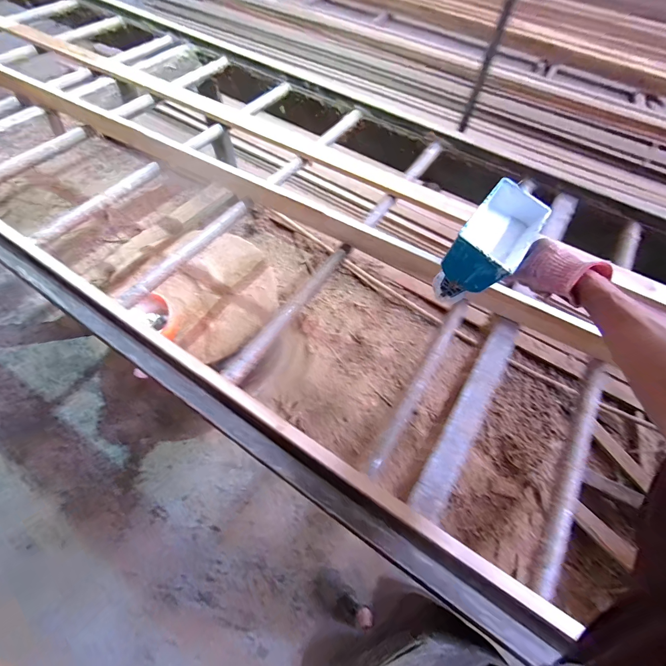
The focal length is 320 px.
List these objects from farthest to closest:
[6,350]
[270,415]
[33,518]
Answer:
[6,350]
[33,518]
[270,415]

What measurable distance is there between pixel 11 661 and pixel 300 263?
6.140 feet

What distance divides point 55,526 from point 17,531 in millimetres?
130

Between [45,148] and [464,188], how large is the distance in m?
1.376

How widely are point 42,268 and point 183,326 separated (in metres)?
0.458

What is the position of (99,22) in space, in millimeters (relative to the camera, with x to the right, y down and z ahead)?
(-1113, -1477, 1535)

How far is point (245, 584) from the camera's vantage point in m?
1.136

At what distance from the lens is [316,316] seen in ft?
5.598

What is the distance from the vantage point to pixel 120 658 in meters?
1.009

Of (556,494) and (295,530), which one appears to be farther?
(295,530)

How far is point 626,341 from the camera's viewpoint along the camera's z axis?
40.3cm

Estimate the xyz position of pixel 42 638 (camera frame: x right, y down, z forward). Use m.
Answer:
(-0.917, 0.965, 1.006)

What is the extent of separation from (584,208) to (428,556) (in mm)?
1097

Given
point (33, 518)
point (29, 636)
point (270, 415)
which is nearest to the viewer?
point (270, 415)

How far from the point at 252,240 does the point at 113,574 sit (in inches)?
67.35

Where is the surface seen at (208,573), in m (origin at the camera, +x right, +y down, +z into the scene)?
(-0.445, 0.863, 1.141)

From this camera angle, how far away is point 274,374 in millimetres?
1475

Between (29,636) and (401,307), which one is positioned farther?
(401,307)

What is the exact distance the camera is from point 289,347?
61.53 inches

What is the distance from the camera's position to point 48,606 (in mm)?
1059

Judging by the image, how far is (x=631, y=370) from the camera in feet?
1.285

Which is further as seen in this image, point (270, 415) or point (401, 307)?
point (401, 307)

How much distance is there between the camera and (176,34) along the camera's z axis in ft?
4.742
